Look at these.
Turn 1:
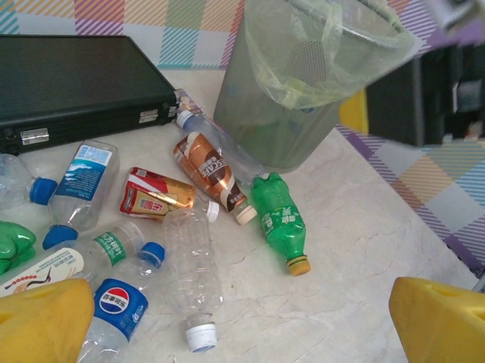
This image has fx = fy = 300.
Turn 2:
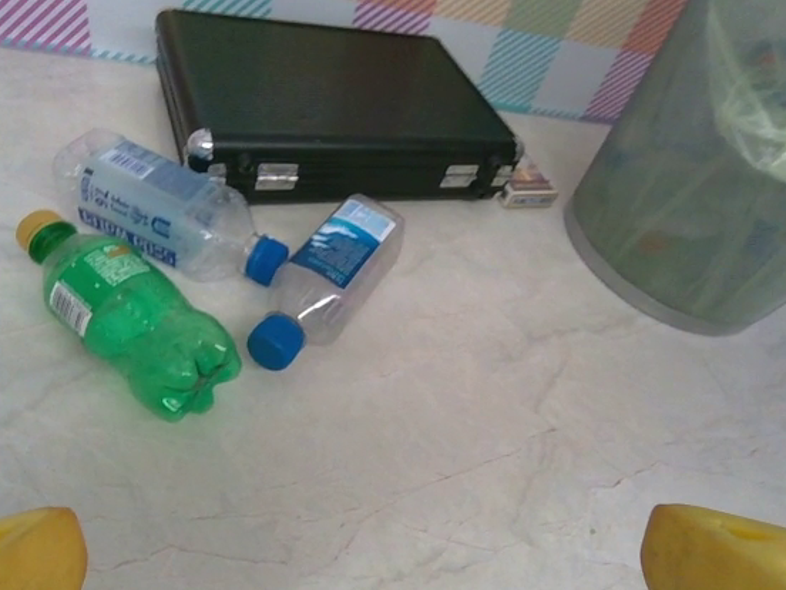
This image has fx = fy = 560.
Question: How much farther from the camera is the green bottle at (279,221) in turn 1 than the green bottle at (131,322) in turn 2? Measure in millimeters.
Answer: 128 mm

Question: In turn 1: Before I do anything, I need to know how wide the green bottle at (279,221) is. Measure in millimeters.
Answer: 59 mm

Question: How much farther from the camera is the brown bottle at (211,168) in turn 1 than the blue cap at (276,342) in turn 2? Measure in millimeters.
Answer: 120 mm

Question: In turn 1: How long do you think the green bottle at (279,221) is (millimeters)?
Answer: 156 mm

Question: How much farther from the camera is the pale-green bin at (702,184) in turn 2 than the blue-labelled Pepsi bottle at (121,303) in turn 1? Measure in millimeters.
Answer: 125 mm

